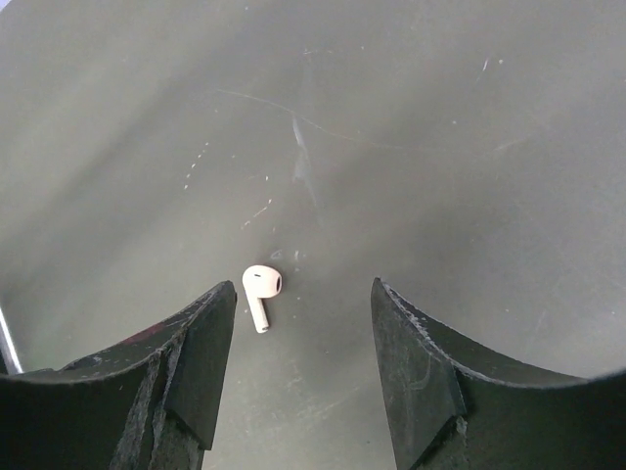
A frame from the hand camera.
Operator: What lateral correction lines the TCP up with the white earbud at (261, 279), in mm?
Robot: 20 mm to the left
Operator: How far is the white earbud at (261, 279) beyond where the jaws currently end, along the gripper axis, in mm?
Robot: 18 mm
